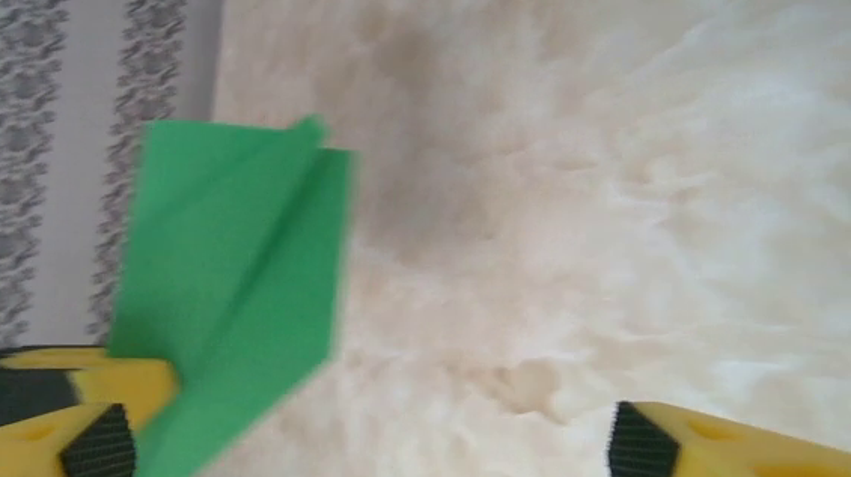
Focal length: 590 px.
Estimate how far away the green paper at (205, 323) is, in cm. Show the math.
Physical size ≈ 9.1 cm
Edge pixels: (116, 313), (330, 339)
Apparent size = √((330 - 116)² + (339 - 313)²) = 216 px
Depth = focal length × physical size / apparent size = 590 × 9.1 / 216 = 24.9 cm
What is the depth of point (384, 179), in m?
0.396
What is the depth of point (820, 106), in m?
0.190
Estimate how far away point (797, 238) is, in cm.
19.1
